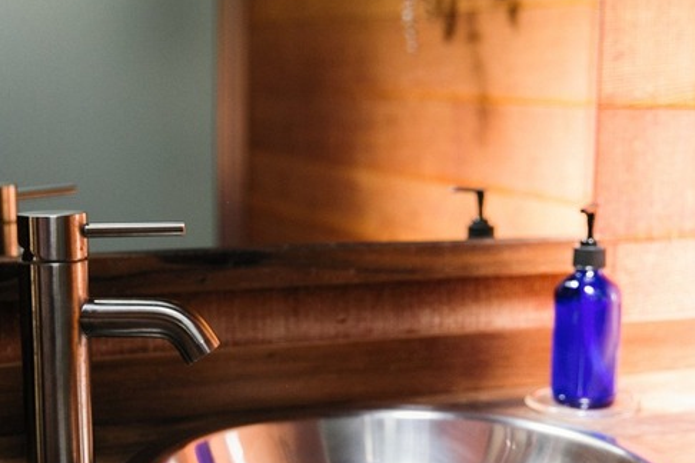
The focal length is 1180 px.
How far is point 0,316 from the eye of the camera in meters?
1.25

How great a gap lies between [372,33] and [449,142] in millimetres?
163

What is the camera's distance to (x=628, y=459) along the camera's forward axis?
121cm

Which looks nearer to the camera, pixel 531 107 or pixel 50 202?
pixel 50 202

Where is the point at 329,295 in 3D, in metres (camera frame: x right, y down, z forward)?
(-0.02, 0.08, 1.40)

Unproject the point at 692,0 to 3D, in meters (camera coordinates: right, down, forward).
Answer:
(0.45, -0.30, 1.55)

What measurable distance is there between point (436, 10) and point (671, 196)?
0.41m

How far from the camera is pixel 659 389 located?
4.91ft

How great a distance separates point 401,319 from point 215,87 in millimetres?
363

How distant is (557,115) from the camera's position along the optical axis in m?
1.51

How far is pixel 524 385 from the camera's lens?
1.51 metres

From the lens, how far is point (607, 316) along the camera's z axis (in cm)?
138

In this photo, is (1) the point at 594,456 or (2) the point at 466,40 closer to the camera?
(1) the point at 594,456

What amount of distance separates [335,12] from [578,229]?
417 millimetres

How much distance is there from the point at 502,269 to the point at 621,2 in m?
0.37

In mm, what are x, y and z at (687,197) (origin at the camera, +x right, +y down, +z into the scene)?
(453, -45, 1585)

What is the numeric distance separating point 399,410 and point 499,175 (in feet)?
1.11

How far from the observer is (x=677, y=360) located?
1.60m

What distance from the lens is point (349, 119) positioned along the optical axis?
1438 mm

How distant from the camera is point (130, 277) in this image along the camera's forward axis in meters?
1.27
